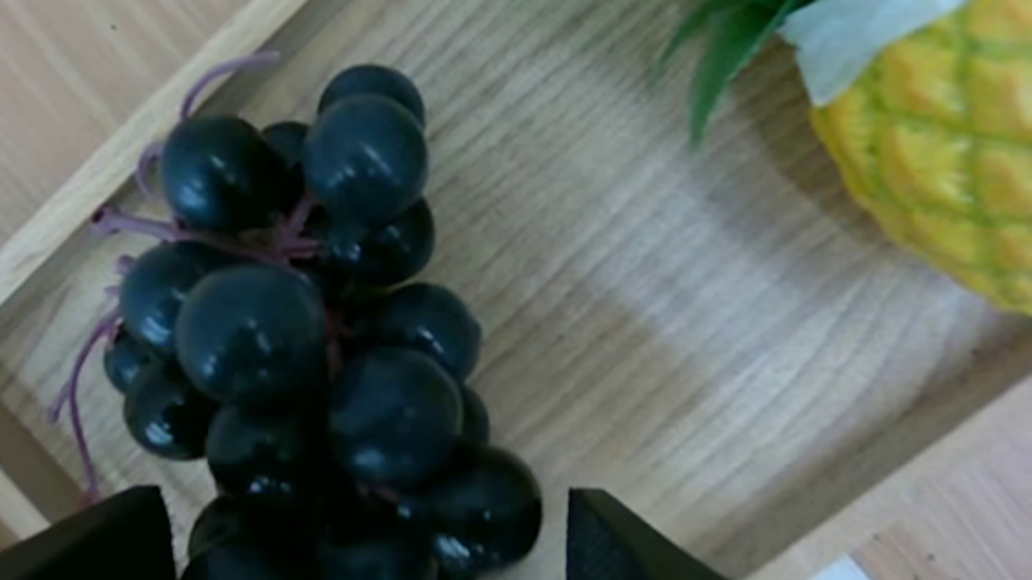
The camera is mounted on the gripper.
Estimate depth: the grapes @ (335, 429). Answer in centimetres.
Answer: 10
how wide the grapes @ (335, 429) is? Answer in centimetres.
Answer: 2
